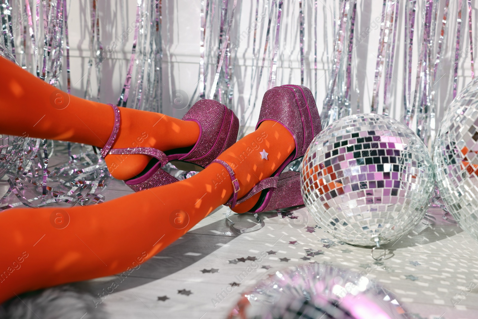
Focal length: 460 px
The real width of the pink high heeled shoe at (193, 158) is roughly 8.8 cm.
